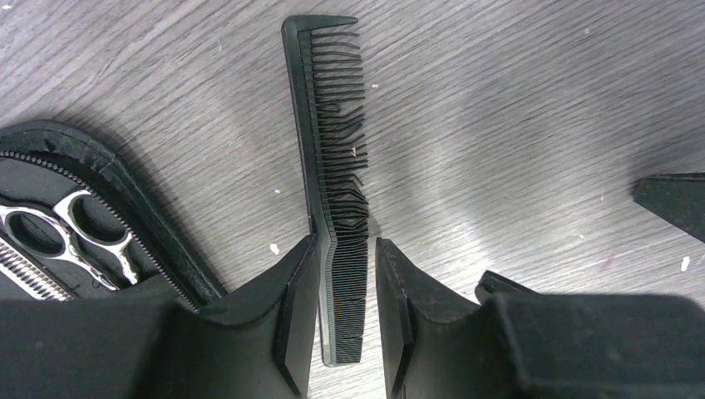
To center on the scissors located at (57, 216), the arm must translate left.
